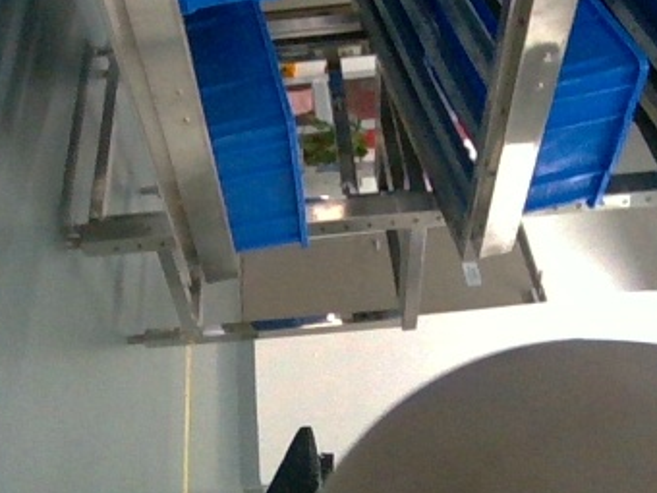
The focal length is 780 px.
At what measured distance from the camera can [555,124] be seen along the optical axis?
4.379 feet

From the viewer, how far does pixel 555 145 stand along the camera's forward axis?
138.0 centimetres

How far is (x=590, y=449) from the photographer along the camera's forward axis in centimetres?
8.2

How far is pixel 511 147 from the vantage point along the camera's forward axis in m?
1.324

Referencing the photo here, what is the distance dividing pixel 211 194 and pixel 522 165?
1.770 feet

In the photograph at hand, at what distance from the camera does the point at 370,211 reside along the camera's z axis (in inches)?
66.49

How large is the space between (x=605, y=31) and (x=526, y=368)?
1.360 meters

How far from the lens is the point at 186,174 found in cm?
130.1

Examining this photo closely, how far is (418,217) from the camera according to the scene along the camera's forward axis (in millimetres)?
1693

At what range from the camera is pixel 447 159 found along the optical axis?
5.353ft

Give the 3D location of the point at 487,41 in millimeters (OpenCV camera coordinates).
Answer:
(266, -345, 1329)

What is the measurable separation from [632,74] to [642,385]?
1.305 m

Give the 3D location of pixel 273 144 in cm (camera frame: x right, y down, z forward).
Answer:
(-9.5, -17.4, 132.6)

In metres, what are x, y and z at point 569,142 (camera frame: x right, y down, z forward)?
(0.417, -0.182, 1.377)

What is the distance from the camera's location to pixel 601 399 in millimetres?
87
